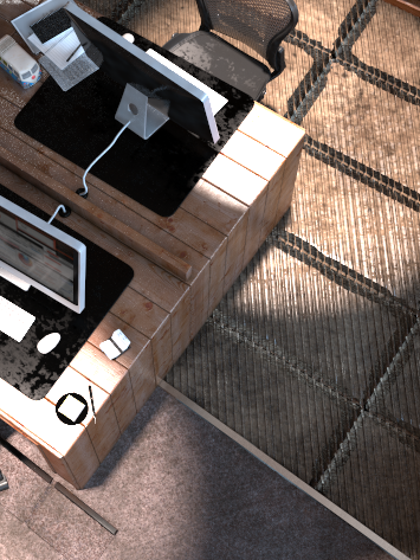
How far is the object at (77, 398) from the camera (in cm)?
412.6
